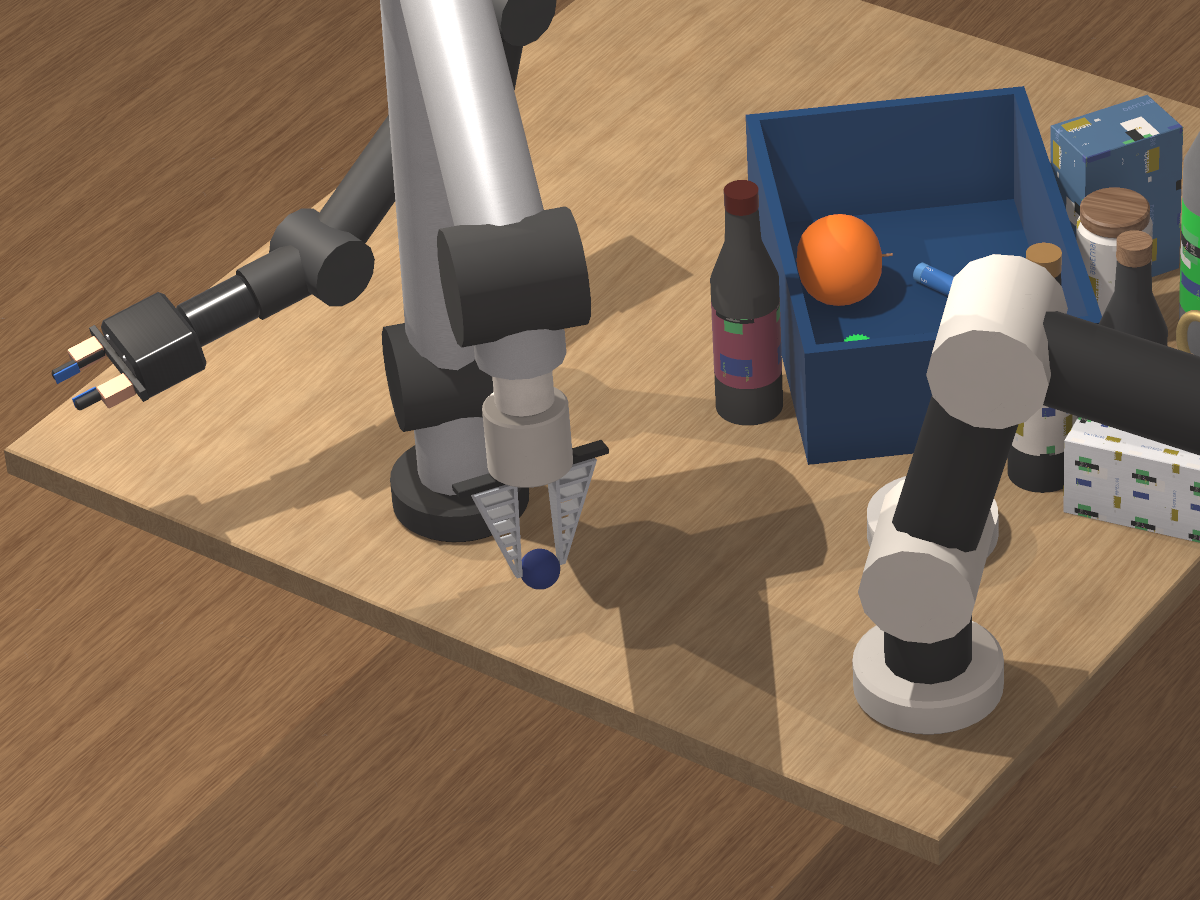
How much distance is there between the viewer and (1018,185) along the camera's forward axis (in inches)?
171.18

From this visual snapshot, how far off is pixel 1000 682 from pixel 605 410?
1.740ft

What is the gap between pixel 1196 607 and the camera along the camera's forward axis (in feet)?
16.49

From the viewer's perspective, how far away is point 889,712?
3.78m

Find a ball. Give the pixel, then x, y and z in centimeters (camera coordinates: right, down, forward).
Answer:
(540, 569), at (-4.6, 9.3, 365.5)

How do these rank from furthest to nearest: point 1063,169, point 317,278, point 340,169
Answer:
point 340,169
point 1063,169
point 317,278

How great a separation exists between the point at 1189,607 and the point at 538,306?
170.0 centimetres

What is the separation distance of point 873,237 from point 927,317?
0.09 metres

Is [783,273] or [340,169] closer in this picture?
[783,273]

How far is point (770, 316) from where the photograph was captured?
407.0 cm

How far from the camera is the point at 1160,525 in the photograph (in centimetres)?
397.2

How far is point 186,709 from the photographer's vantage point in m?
4.98

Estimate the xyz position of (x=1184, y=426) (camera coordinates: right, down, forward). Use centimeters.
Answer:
(44.4, -1.8, 355.7)

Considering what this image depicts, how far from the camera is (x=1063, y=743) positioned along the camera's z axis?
4860 millimetres

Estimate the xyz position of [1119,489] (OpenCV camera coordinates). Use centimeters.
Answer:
(44.1, 3.4, 396.8)

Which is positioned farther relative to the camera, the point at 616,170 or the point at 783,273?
the point at 616,170

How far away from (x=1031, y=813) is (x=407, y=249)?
1.22m

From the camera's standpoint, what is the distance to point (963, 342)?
3550 mm
